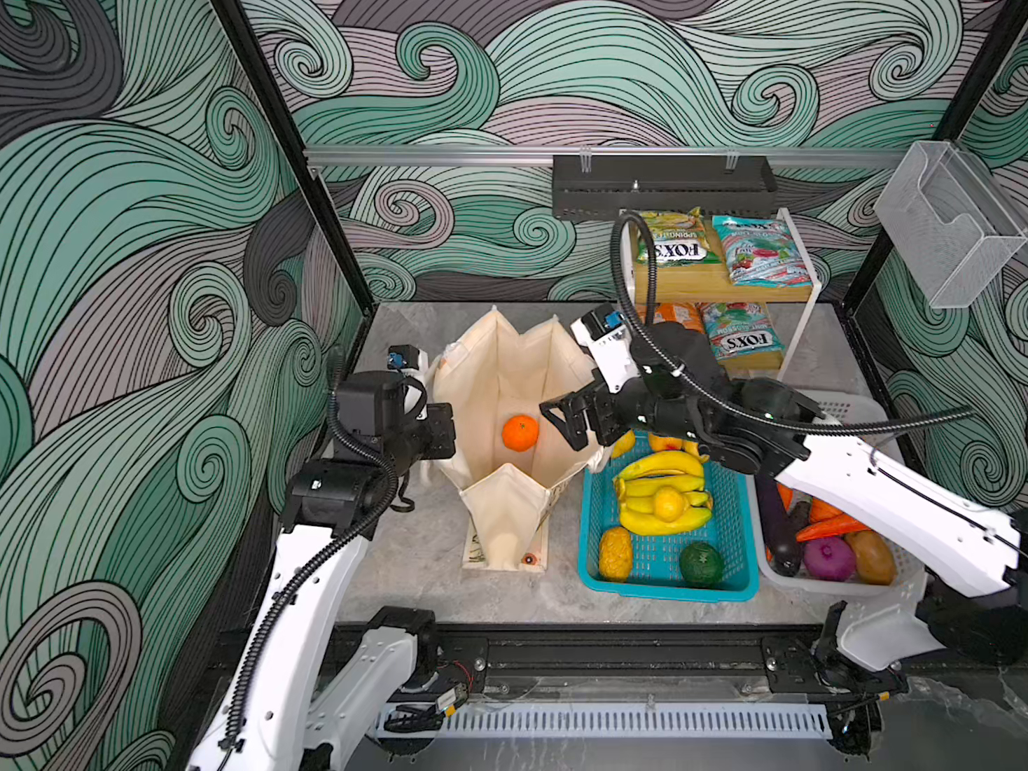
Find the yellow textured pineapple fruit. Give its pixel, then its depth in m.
(615, 550), 0.812 m
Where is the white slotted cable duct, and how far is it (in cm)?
(421, 721), 73.3 cm
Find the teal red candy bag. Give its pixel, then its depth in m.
(763, 253), 0.790 m
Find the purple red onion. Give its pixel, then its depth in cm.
(832, 559), 79.0 cm
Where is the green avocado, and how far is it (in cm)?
(701, 564), 79.2 cm
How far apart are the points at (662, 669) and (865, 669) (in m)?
0.282
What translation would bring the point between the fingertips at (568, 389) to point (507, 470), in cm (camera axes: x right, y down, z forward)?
-7.9, 10.5, 1.0
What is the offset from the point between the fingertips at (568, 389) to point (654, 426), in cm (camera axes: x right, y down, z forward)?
9.3, 2.7, -12.4
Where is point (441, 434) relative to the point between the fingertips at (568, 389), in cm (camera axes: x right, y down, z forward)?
-15.8, 5.5, -1.2
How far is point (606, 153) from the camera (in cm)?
96.5
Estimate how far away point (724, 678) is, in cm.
74.1
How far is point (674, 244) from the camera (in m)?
0.808
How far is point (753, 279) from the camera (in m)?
0.775
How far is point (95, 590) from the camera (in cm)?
59.0
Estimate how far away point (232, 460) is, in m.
0.813
